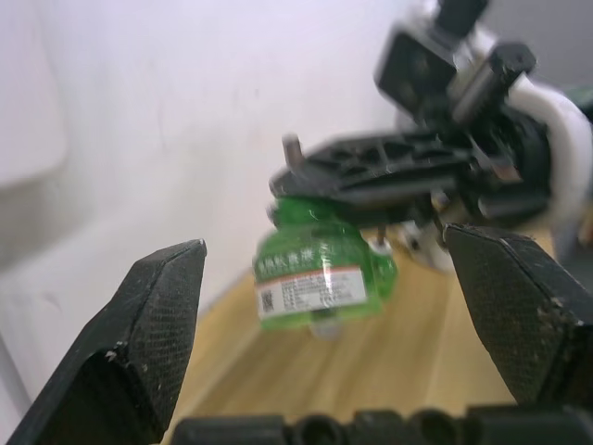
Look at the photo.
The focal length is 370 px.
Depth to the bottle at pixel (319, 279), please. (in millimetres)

about 117 mm

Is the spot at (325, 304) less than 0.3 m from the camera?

yep

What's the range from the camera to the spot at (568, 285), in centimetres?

about 6.6 cm

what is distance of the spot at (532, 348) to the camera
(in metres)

about 0.067 m

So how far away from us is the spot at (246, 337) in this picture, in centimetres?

about 36.2 cm

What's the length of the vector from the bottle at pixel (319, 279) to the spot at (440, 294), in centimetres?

about 35.6 cm

